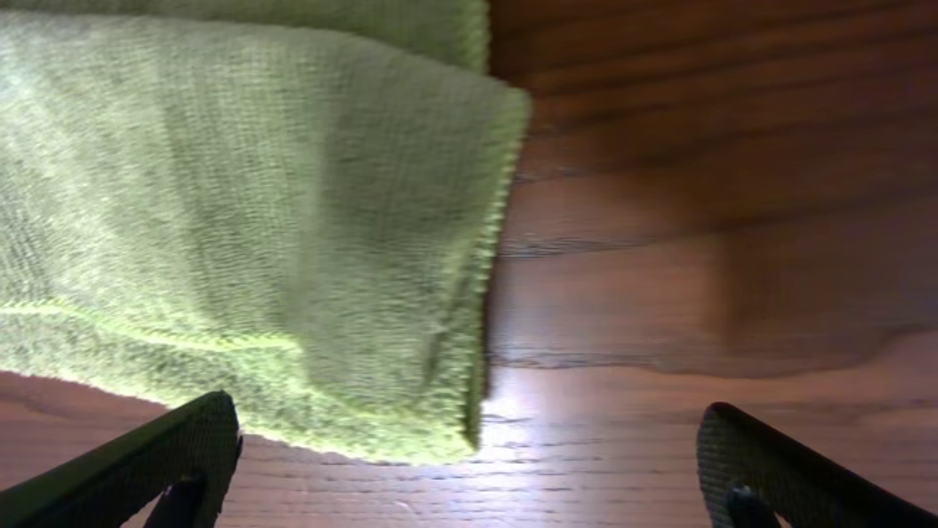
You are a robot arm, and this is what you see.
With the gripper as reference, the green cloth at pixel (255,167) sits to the left.
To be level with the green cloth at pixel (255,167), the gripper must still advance 4 cm.
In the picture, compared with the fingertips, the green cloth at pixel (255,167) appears higher.
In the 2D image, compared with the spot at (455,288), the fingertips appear lower.
